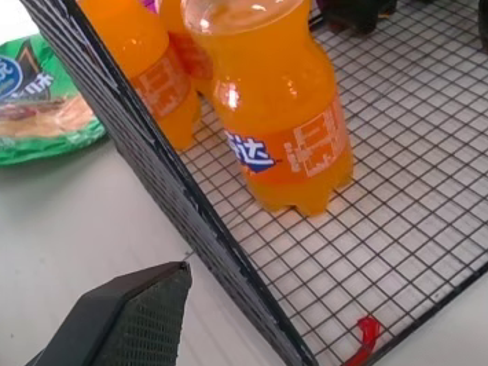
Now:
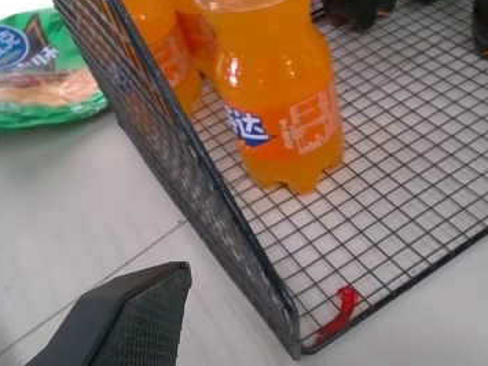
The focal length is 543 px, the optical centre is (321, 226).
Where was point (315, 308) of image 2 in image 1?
[335, 342]
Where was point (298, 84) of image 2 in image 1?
[301, 104]
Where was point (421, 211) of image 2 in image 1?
[440, 228]
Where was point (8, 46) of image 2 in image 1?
[1, 75]
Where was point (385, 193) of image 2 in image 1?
[400, 210]
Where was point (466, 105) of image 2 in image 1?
[479, 109]
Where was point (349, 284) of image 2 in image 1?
[369, 313]
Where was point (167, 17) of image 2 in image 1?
[159, 38]
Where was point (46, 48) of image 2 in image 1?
[39, 76]
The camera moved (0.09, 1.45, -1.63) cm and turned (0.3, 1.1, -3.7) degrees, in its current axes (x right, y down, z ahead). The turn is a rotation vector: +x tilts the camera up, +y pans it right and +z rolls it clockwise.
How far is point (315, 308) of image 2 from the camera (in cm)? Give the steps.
Same point in image 1: (335, 342)
Lens distortion: small
Without the rotation = (335, 342) rotated by (-0.3, -1.1, 3.7) degrees = (317, 345)
Parallax in y = 345 - 308 = 37 px
Pixels from centre = 345 - 226 = 119 px
Depth = (focal length · move down - pixels from centre · move ahead) / parallax = (543 · 1.45 - 119 · (-1.63)) / 37 = (787.35 - (-193.97)) / 37 = 981.32 / 37 = 26.5 cm
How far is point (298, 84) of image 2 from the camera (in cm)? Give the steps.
Same point in image 1: (301, 104)
Lens distortion: small
Without the rotation = (301, 104) rotated by (-0.3, -1.1, 3.7) degrees = (298, 106)
Parallax in y = 106 - 84 = 22 px
Pixels from centre = 106 - 226 = -120 px
Depth = (focal length · move down - pixels from centre · move ahead) / parallax = (543 · 1.45 - (-120) · (-1.63)) / 22 = (787.35 - 195.6) / 22 = 591.75 / 22 = 26.9 cm
